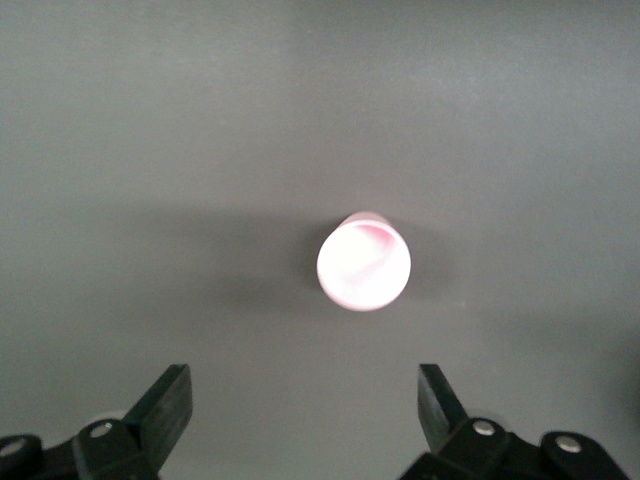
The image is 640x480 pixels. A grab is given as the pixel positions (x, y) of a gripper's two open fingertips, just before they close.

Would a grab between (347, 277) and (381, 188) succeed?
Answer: No

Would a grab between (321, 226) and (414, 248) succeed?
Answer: Yes

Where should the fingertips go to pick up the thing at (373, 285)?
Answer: [[315, 254], [412, 254]]

